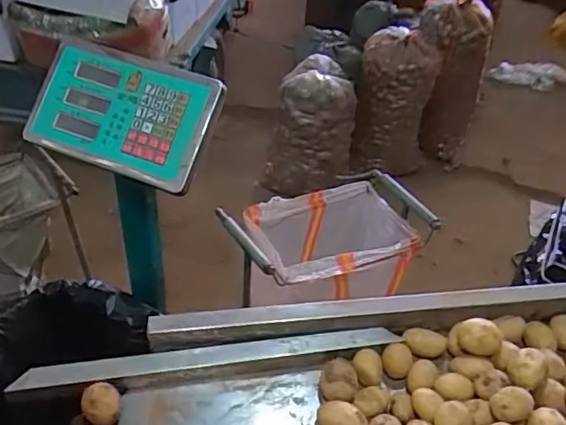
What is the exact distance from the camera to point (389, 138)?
1.945 meters

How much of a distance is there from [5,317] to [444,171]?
173.1cm

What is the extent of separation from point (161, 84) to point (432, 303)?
1.414ft

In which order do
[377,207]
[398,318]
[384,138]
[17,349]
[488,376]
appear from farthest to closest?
[384,138]
[377,207]
[17,349]
[398,318]
[488,376]

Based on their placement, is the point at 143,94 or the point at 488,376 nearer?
the point at 488,376

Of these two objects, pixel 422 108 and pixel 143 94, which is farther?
pixel 422 108

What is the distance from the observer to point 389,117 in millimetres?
1864

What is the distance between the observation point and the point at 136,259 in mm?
900

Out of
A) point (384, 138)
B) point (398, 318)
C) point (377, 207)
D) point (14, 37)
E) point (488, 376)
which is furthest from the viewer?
point (384, 138)

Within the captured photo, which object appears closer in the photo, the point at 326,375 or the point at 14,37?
the point at 326,375

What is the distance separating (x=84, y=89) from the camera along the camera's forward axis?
0.694 meters

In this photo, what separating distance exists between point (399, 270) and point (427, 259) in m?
0.910

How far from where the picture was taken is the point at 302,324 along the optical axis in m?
0.627

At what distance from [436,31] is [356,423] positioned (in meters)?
1.586

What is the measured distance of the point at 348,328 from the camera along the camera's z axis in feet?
2.089

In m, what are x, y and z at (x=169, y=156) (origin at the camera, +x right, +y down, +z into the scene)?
(-0.137, -0.067, 0.645)

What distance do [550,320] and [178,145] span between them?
0.510 metres

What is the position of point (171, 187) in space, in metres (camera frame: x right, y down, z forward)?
(-0.136, -0.031, 0.659)

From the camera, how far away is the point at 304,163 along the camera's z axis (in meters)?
1.879

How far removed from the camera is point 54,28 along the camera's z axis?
5.318ft

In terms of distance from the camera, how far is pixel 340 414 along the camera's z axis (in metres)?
0.561

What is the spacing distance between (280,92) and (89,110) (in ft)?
3.965

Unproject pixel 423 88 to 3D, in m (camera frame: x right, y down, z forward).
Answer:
(0.474, -0.418, 1.810)
